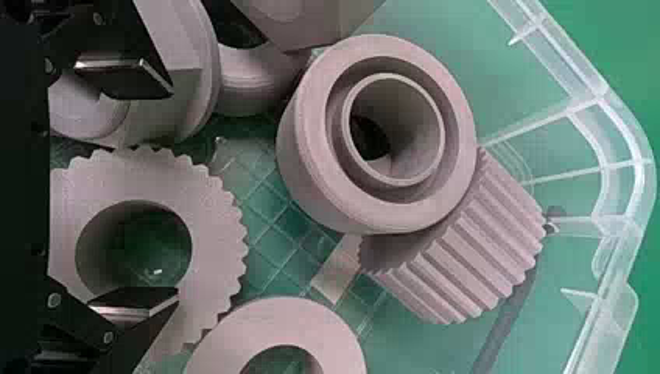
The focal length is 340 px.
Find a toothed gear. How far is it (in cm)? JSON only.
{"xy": [450, 268], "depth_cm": 16.6}
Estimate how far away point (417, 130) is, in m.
0.185
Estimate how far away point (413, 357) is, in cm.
19.7
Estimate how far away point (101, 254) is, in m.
0.176
